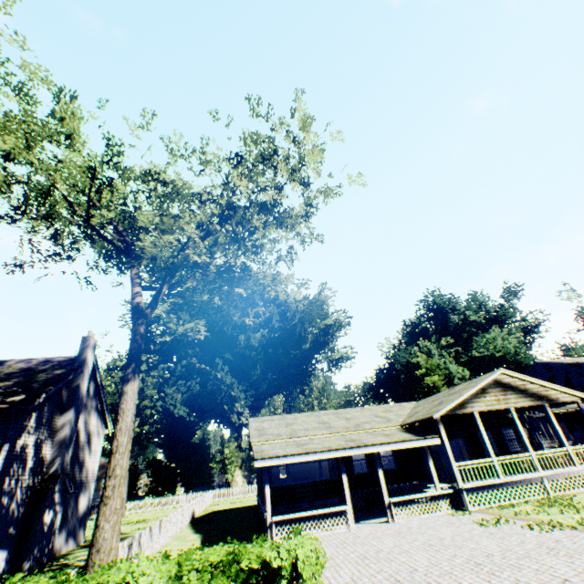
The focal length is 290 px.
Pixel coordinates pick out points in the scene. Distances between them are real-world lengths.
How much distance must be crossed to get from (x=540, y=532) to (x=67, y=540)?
24.7 metres

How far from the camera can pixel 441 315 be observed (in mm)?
56094

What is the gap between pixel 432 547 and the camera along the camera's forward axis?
33.4 feet

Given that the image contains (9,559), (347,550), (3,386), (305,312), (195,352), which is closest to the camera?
(347,550)

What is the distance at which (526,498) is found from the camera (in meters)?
15.4

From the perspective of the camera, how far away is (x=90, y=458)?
20.8 meters

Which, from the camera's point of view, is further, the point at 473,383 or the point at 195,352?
the point at 195,352

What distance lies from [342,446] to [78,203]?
817 inches

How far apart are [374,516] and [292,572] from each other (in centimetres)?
1442

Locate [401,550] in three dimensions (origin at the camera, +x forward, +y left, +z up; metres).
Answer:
(10.22, -3.82, -9.05)

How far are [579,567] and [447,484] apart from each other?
35.8 ft

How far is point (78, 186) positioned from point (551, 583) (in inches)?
853

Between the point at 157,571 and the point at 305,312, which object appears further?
the point at 305,312

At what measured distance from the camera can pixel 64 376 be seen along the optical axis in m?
17.5

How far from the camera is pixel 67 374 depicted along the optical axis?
17.8 m

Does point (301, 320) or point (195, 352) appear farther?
point (301, 320)

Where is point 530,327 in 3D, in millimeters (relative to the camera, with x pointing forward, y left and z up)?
(48656, -39761, -5854)

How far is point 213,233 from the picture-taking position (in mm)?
13906

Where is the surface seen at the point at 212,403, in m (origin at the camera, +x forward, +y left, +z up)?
(45.84, 12.54, -17.55)

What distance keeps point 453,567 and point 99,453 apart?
942 inches

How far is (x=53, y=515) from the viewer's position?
15719 mm

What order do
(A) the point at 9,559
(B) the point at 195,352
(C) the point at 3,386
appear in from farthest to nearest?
(B) the point at 195,352, (C) the point at 3,386, (A) the point at 9,559

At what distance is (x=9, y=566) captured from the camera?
13.5 metres
